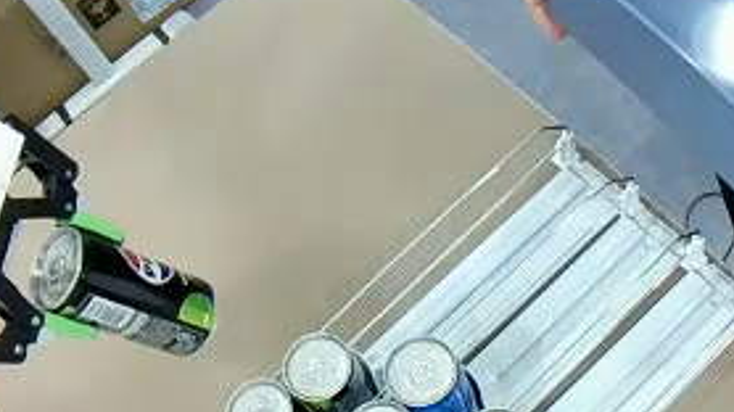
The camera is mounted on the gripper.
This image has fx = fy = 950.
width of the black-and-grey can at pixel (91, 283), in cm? 4.9 centimeters
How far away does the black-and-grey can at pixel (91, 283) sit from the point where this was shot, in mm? 507 millimeters
